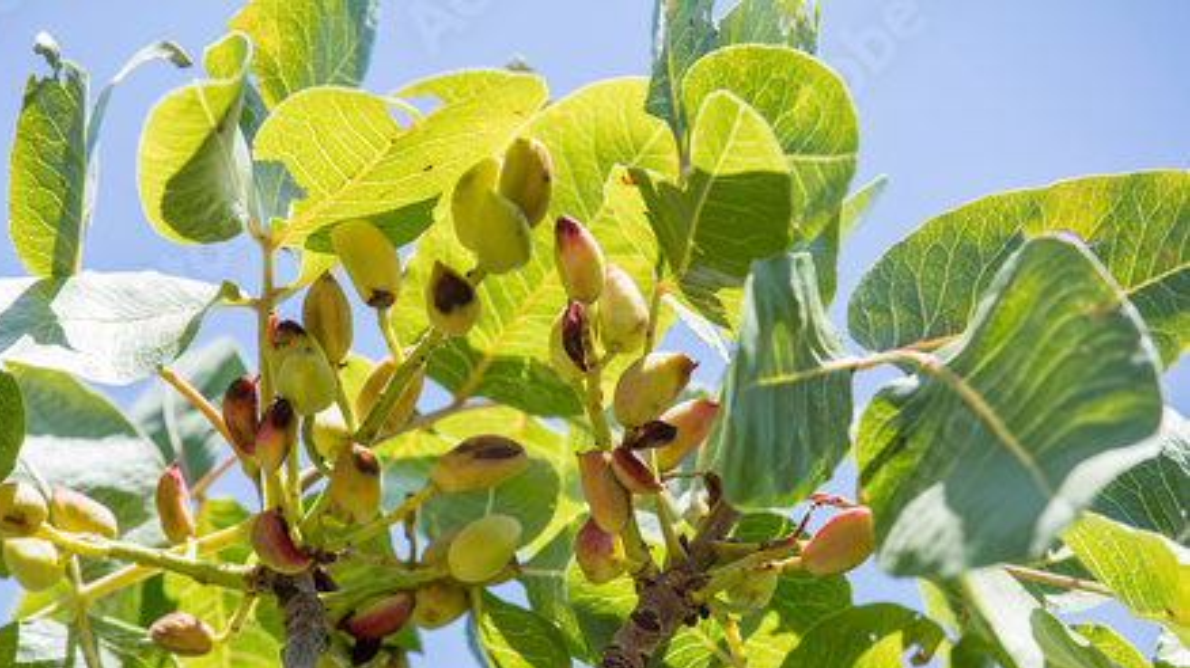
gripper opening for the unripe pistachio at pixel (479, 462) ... 1.1cm
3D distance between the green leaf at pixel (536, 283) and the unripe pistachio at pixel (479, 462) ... 4.7cm
